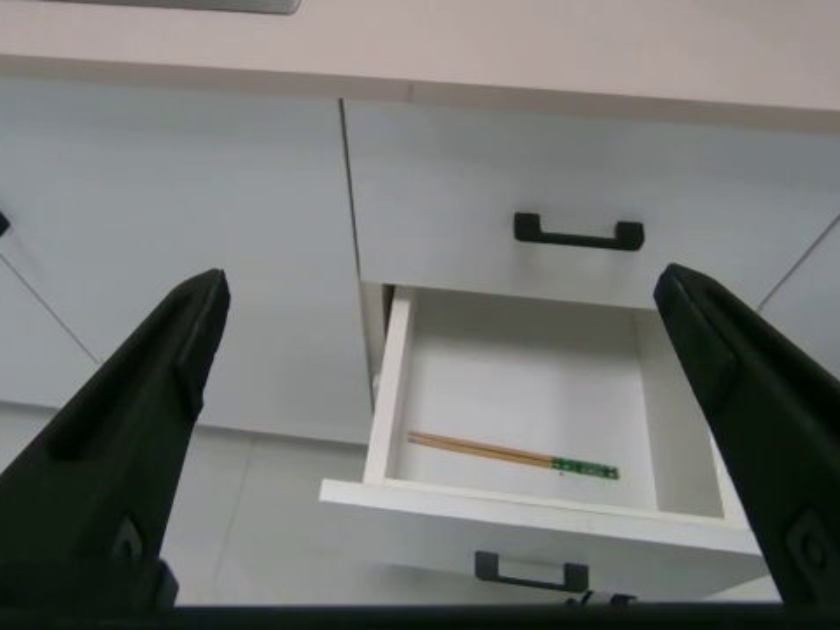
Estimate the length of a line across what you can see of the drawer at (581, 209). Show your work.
Physical size ≈ 34.8 cm
Edge pixels: (354, 193), (825, 228)
Size in pixels = sqrt((825 - 354)^2 + (228 - 193)^2) = 472 px
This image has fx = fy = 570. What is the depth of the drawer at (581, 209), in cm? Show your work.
Depth = focal length * physical size / size in pixels = 570 * 34.8 / 472 = 42.0 cm
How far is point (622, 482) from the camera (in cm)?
67.5
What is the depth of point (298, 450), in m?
1.07
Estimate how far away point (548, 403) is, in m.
0.73
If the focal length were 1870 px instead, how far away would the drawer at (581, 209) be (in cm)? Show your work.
Depth = focal length * physical size / size in pixels = 1870 * 34.8 / 472 = 137.9 cm
